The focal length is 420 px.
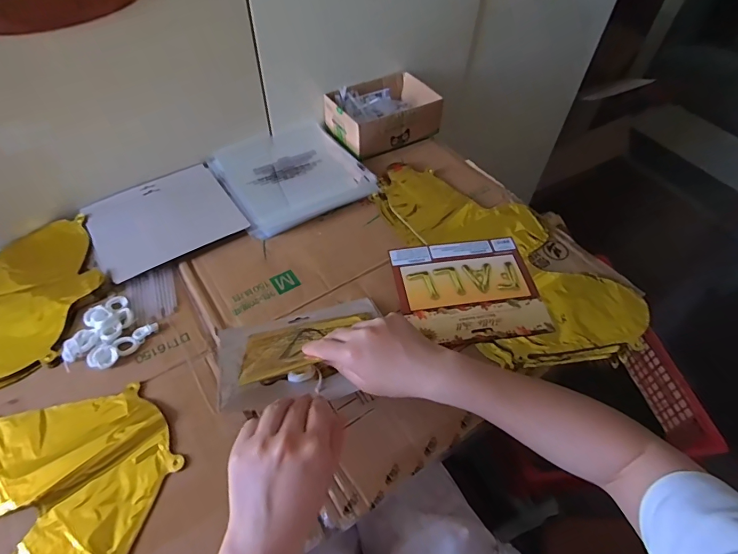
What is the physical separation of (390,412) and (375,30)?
70.1cm

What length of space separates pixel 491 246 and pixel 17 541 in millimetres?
638

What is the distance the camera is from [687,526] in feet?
0.97

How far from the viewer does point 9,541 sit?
393 mm

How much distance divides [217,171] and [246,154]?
74mm

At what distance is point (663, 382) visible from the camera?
0.89 meters

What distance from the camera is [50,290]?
561 mm

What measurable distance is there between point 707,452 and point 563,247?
532mm

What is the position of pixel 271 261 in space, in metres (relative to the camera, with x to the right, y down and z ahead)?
(-0.141, -0.023, 0.612)

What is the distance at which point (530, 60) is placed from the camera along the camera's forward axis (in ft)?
3.89

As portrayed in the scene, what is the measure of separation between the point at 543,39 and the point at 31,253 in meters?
1.26

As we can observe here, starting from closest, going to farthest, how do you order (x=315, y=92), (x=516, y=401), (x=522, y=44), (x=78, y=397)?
1. (x=516, y=401)
2. (x=78, y=397)
3. (x=315, y=92)
4. (x=522, y=44)

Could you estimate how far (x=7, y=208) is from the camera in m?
0.60

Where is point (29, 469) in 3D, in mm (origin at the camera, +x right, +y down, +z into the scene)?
(-343, 194, 428)

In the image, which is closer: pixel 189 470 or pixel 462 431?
pixel 189 470

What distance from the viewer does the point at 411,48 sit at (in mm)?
844

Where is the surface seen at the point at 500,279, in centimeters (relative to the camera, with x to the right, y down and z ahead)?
(18.7, 0.3, 60.2)

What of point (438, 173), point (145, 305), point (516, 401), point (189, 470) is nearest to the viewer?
point (516, 401)

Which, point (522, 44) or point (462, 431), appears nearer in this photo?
point (462, 431)

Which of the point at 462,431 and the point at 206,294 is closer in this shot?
the point at 462,431

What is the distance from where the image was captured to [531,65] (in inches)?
47.16

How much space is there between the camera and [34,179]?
59.6 cm

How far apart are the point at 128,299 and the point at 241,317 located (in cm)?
15.6
